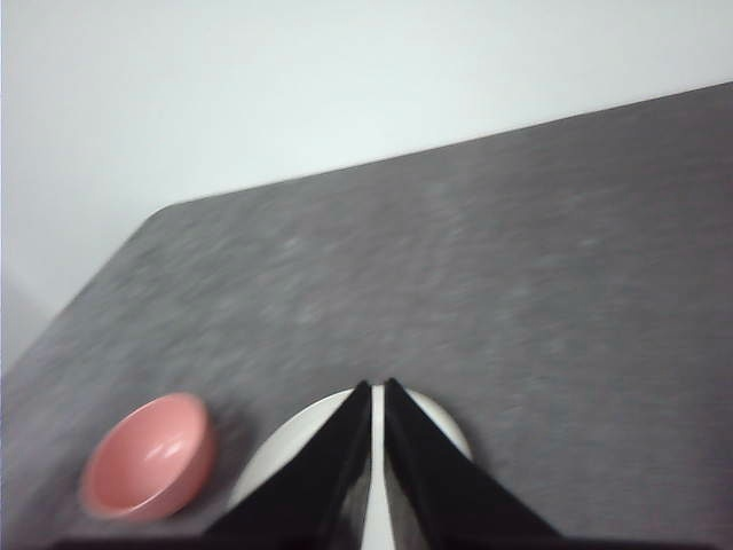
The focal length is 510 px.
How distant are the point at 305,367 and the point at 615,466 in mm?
310

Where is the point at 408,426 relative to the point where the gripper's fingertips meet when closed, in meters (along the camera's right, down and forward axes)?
(0.005, -0.001, -0.027)

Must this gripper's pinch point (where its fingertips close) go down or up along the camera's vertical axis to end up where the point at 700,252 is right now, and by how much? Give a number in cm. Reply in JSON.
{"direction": "up", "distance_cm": 4.8}

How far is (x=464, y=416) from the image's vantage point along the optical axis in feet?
1.421

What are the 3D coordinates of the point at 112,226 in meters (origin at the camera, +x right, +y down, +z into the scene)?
(-0.581, -0.105, 1.147)

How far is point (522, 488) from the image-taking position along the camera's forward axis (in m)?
0.371

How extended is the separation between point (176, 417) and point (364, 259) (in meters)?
0.283

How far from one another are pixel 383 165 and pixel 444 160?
114 mm

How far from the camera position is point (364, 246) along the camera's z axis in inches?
26.82

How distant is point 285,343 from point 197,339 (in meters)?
0.145

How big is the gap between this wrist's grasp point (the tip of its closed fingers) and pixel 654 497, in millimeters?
301

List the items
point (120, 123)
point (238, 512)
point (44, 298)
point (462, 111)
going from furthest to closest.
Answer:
1. point (44, 298)
2. point (120, 123)
3. point (462, 111)
4. point (238, 512)

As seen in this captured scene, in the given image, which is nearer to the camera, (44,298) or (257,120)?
(257,120)

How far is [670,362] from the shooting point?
40.0cm

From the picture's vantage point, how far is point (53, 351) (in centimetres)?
79.0

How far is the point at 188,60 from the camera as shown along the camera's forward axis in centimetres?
81.8

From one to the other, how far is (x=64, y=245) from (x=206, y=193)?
0.483 meters

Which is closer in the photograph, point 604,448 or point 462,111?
point 604,448

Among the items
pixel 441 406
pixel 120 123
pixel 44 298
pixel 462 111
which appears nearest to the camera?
pixel 441 406

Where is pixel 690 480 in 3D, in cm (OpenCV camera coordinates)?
(20.3, 13.4, 33.5)

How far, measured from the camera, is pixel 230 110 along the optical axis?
0.865 metres

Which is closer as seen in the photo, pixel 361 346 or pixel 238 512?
pixel 238 512

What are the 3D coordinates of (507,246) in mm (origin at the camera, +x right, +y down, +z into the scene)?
(146, -29, 570)

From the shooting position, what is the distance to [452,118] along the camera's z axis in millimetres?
772

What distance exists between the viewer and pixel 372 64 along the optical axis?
0.746 metres

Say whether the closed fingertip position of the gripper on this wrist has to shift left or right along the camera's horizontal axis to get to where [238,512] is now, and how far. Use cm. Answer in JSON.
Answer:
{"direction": "left", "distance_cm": 2.0}

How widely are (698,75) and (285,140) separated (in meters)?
0.602
